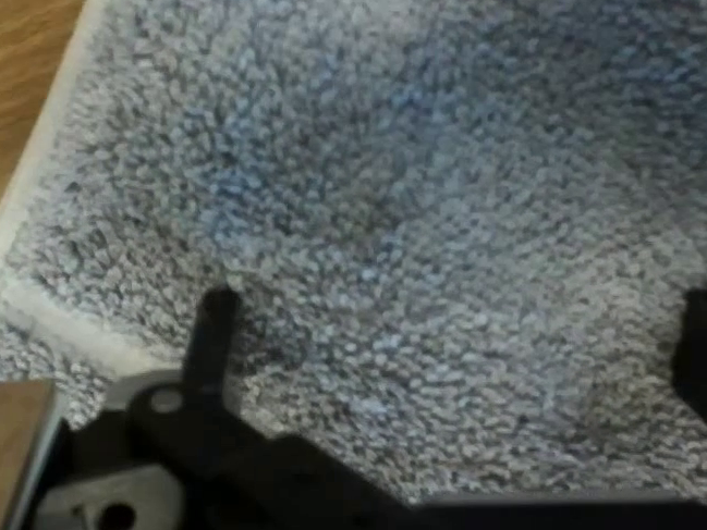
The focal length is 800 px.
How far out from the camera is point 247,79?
0.156 metres

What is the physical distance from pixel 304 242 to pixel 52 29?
0.072m

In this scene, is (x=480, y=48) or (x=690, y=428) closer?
(x=480, y=48)

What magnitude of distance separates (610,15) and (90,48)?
10.1 centimetres

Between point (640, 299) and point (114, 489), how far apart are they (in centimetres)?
11.2

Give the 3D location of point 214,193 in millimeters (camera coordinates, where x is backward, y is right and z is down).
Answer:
(-165, -29, -15)

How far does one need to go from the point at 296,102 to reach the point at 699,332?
0.292ft

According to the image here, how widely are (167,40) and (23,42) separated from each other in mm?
41

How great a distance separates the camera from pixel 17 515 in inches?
3.59

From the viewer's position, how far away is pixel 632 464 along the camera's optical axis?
18.2 cm

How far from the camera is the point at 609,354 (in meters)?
0.173

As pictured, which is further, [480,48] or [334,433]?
[334,433]

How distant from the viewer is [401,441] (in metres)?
0.183

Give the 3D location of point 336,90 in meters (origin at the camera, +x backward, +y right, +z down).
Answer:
(-0.156, -0.004, -0.034)

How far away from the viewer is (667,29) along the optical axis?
0.148 m

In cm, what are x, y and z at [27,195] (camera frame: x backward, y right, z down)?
(-16.9, -7.0, -1.5)

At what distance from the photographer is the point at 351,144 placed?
160 millimetres

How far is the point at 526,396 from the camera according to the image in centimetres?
17.8

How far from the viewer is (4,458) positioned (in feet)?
0.325
